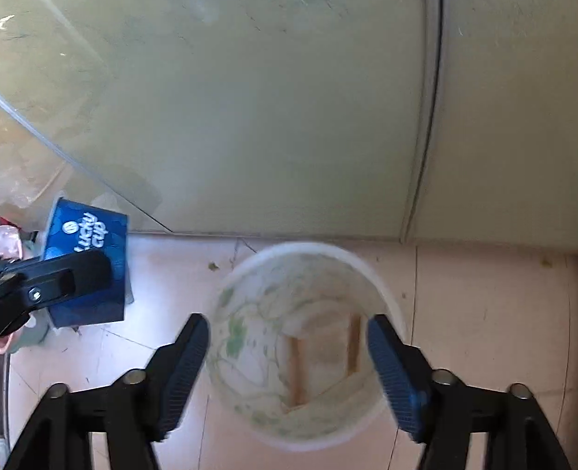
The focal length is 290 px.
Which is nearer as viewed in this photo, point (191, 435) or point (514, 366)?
point (514, 366)

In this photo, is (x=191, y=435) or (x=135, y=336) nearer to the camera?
(x=191, y=435)

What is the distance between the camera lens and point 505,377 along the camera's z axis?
0.268 meters

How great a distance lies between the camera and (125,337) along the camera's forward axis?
480 mm

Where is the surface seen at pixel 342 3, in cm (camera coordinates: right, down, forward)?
(3.2, -13.5, 12.5)

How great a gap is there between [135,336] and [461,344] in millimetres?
554

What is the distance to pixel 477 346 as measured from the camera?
0.985 ft

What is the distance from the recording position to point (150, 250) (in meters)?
0.534

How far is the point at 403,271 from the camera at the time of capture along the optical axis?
373 mm

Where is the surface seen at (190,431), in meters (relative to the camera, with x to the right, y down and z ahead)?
(-0.160, 0.319, 0.368)

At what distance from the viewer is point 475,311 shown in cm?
31.7

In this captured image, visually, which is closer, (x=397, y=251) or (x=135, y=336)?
(x=397, y=251)

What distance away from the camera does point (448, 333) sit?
32.0 centimetres

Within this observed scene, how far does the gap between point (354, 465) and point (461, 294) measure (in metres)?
0.276

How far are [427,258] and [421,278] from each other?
3.0cm

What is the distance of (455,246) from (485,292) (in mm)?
78

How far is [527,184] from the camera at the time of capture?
0.696 feet
